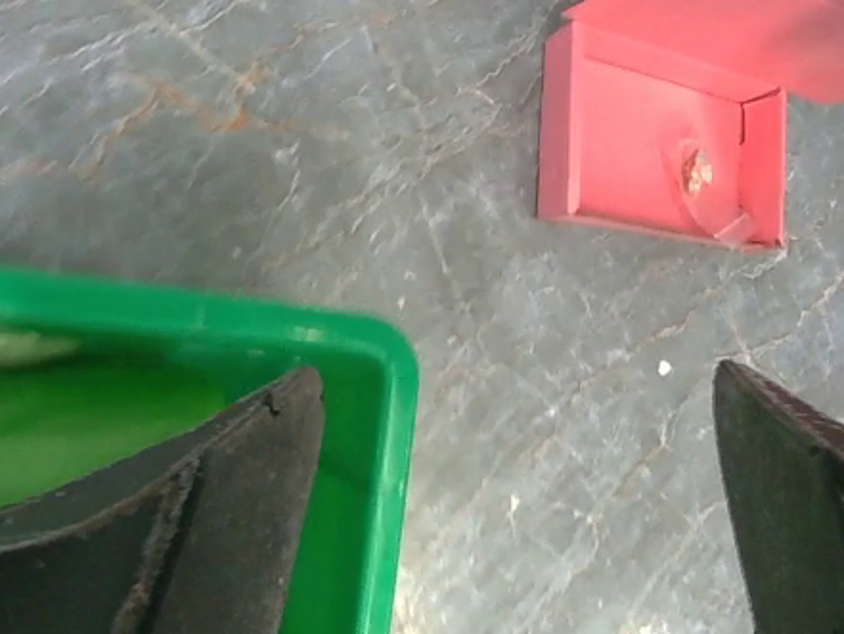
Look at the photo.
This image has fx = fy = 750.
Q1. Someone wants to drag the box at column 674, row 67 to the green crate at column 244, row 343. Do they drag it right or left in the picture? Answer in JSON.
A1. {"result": "left"}

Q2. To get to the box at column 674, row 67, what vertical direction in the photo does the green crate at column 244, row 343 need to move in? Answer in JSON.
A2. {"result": "up"}

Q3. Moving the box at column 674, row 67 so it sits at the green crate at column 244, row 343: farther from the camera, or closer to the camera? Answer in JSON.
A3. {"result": "closer"}

